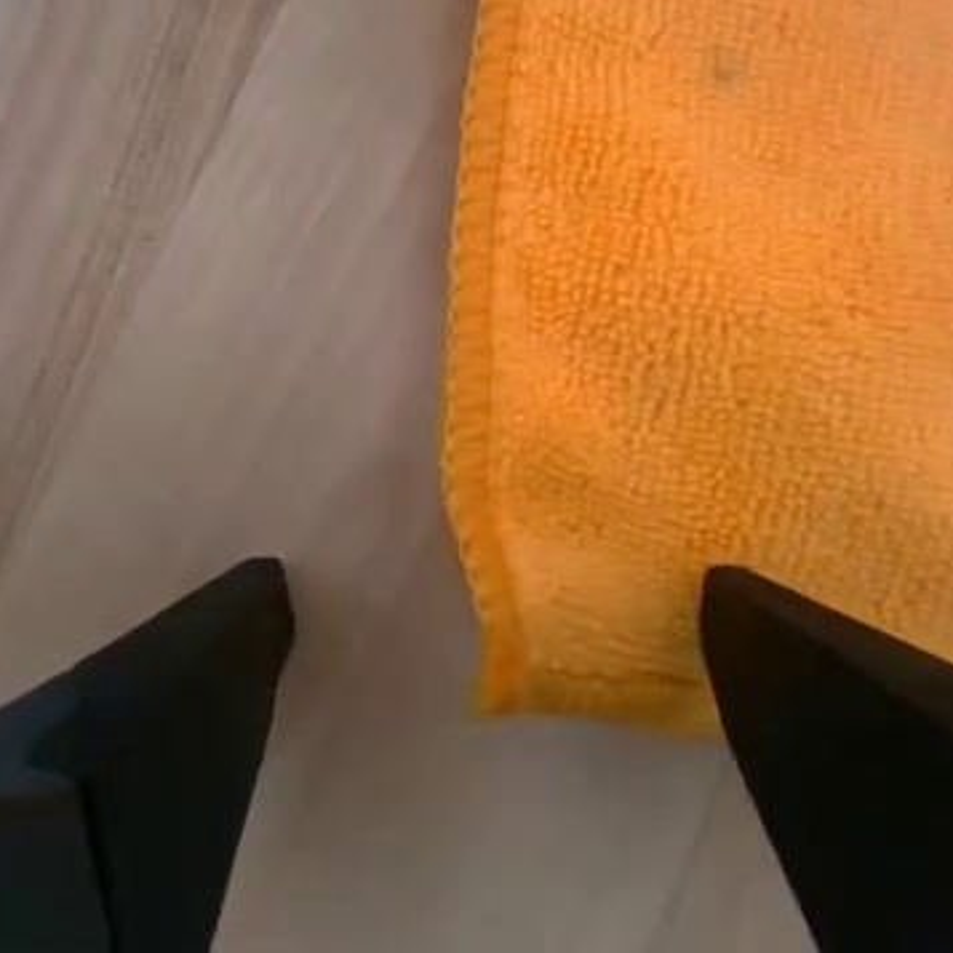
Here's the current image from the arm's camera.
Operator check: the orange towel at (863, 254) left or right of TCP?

My answer: right.

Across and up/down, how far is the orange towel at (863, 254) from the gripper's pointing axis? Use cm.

Go 4.7 cm to the right and 4.3 cm up.

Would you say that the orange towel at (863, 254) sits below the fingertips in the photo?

No.

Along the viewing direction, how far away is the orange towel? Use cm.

Roughly 11.2 cm.

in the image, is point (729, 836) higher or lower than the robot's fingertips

Point (729, 836) is lower in the image.

